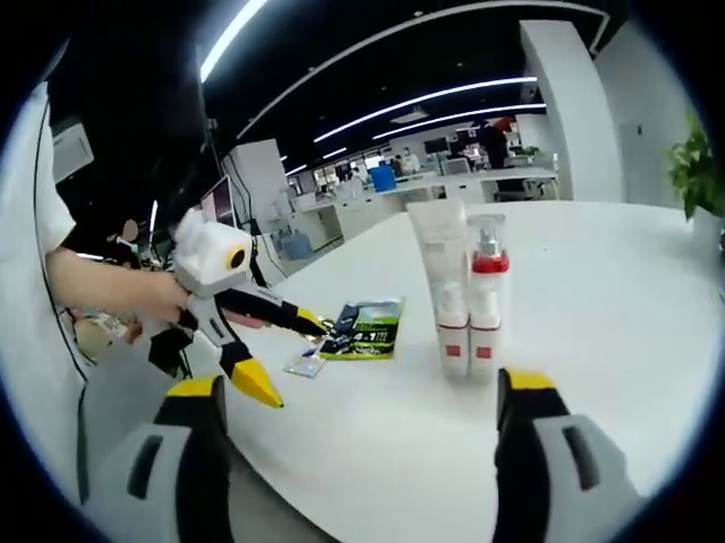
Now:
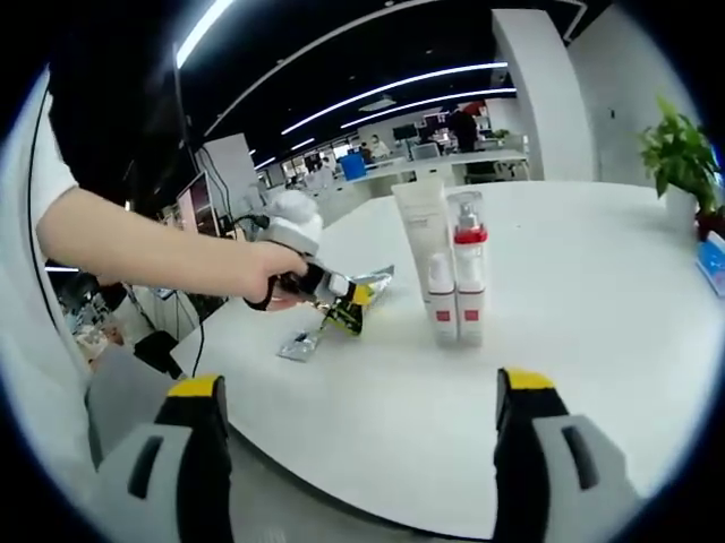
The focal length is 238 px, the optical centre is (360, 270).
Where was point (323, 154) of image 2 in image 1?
[354, 164]
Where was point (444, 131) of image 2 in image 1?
[475, 146]
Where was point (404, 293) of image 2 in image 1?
[417, 321]
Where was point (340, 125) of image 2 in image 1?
[372, 135]
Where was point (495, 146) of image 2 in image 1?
[525, 163]
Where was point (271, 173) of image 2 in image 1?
[302, 180]
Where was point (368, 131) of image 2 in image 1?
[400, 143]
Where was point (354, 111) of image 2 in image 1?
[385, 122]
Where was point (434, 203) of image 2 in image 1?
[452, 226]
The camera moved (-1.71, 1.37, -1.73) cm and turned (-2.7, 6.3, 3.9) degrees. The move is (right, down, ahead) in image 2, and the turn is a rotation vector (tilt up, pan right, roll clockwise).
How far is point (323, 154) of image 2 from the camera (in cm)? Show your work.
Same point in image 1: (354, 164)
Lens distortion: too large to triangulate
Depth ≈ 511.9 cm
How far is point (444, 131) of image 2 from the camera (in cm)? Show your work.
Same point in image 1: (475, 146)
Lens distortion: too large to triangulate
Depth ≈ 397.2 cm
